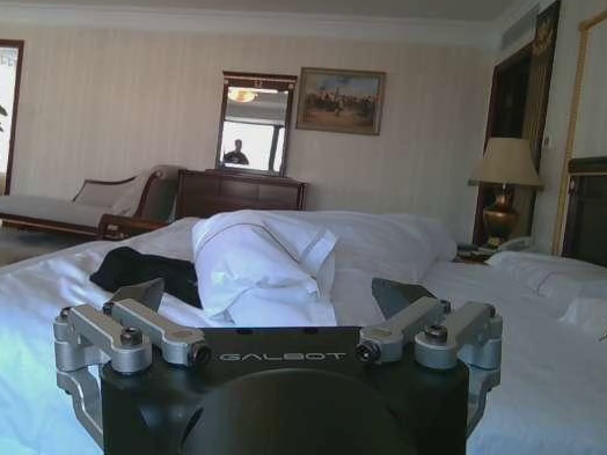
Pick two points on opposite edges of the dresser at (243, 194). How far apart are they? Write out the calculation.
True span ≈ 113.8 cm
Endpoints: (178, 194), (305, 194)
Span in pixels = 305 − 178 = 127 px
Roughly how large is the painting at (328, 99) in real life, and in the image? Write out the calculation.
True span ≈ 78.0 cm
Endpoints: (299, 97), (382, 103)
Span in pixels = √((382 − 299)² + (103 − 97)²) = 83 px
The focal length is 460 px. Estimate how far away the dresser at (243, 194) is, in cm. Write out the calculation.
Distance from the camera = focal length × true span / span in pixels = 460 × 113.8 / 127 = 412.2 cm
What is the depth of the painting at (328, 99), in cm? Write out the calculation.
Distance from the camera = focal length × true span / span in pixels = 460 × 78.0 / 83 = 432.3 cm
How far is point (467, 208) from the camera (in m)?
4.128
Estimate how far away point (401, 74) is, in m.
4.238
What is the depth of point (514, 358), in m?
1.061
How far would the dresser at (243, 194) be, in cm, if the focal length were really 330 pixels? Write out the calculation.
Distance from the camera = focal length × true span / span in pixels = 330 × 113.8 / 127 = 295.7 cm
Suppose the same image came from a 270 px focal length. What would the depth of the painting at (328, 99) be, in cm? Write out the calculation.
Distance from the camera = focal length × true span / span in pixels = 270 × 78.0 / 83 = 253.7 cm
